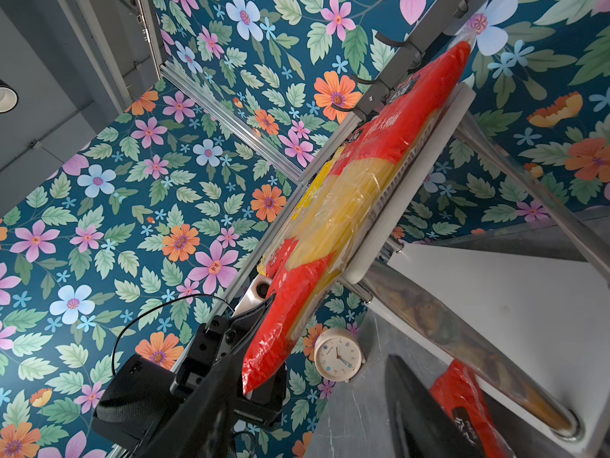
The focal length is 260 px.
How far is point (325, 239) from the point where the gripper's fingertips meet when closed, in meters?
0.099

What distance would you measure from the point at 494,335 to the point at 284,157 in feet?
2.293

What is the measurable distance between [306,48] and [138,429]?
1.938ft

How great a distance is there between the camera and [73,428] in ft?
1.991

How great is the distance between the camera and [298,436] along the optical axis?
0.756 meters

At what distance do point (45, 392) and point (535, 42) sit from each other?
1.099 metres

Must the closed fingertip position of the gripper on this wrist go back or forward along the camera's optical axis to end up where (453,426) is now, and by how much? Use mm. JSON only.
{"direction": "back", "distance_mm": 27}

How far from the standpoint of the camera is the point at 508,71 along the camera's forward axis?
14.18 inches

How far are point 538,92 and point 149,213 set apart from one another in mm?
882

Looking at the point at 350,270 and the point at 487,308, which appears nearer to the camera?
the point at 350,270

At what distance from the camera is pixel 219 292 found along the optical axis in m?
0.759

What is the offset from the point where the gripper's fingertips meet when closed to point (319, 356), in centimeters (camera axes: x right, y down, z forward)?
(3.9, 26.6, 58.6)

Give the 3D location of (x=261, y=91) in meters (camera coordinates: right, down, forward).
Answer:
(-0.111, -0.337, 0.657)

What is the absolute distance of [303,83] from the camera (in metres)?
0.568

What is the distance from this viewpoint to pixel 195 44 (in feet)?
2.153

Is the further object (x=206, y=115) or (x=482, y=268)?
(x=206, y=115)

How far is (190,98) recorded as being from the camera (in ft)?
2.728

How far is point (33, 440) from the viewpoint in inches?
22.94

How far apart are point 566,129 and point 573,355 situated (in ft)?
0.989

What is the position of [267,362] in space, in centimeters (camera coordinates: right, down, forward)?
(-2.6, 8.6, 18.0)

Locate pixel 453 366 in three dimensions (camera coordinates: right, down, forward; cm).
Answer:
(21.4, 18.5, 37.2)

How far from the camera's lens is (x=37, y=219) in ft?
2.154

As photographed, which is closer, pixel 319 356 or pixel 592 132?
pixel 592 132

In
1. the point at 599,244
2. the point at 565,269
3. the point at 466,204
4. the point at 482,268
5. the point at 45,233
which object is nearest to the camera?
the point at 599,244

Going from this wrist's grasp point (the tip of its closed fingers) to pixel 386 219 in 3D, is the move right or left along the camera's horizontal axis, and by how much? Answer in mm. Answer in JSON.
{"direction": "right", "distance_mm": 66}

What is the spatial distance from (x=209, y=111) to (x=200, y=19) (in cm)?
28.0

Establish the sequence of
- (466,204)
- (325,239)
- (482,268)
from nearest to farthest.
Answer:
(325,239)
(482,268)
(466,204)
